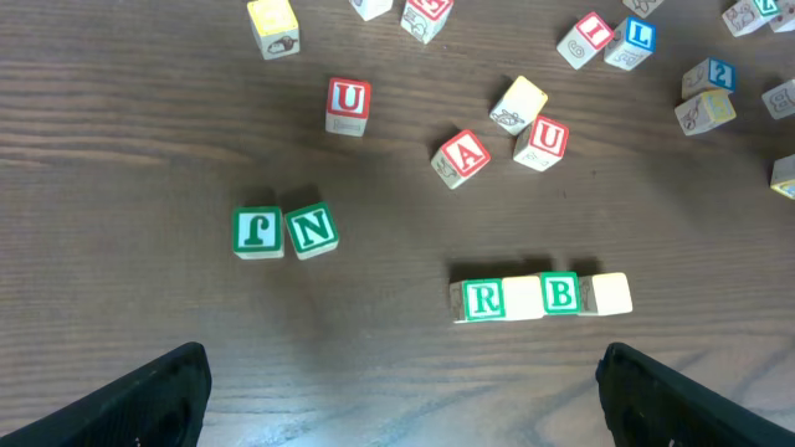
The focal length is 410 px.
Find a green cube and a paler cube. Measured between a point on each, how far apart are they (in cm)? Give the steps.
Green cube: pixel (257, 230), depth: about 26.1 cm
Paler cube: pixel (634, 44), depth: about 36.3 cm
Gap in the image plane: about 34.7 cm
Depth gap = 36.3 - 26.1 = 10.2 cm
Distance = sqrt(gap in the image plane^2 + depth gap^2) = sqrt(34.7^2 + 10.2^2) = 36.2 cm
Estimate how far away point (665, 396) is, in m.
0.07
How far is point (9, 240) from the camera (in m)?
0.26
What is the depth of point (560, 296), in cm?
29.4
